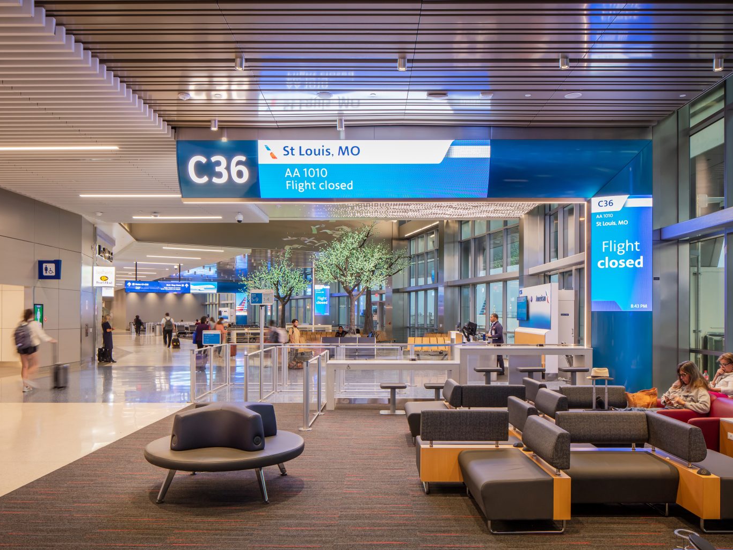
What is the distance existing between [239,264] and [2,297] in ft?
50.8

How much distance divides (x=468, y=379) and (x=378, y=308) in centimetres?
1969

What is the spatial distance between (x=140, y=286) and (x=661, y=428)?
3410 cm

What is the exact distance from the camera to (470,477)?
4359 millimetres

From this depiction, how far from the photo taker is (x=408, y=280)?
91.5 feet

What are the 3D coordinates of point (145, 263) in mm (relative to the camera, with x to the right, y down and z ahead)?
(-11536, -603, 31647)

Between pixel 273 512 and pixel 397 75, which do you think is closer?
pixel 273 512

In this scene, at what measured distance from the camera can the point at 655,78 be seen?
6998 mm

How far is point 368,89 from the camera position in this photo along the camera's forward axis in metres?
7.27

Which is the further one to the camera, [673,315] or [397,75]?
[673,315]

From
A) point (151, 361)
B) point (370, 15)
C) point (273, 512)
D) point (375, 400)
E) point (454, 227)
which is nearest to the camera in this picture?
point (273, 512)

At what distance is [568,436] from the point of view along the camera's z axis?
414 cm

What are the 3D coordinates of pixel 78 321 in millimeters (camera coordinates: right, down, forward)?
(-7680, 1239, 16212)

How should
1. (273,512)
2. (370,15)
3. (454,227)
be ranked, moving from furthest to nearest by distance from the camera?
(454,227) → (370,15) → (273,512)

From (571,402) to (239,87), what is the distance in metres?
5.29

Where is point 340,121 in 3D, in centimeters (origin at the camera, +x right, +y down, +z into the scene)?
(-36, -214, 840)

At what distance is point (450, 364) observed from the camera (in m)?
9.04

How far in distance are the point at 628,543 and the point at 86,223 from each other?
16436 millimetres

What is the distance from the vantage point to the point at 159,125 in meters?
8.25

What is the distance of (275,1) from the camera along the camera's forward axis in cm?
520

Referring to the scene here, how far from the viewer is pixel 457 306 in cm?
2257

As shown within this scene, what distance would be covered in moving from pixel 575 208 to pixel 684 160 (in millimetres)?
4808

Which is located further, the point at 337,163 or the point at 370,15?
the point at 337,163
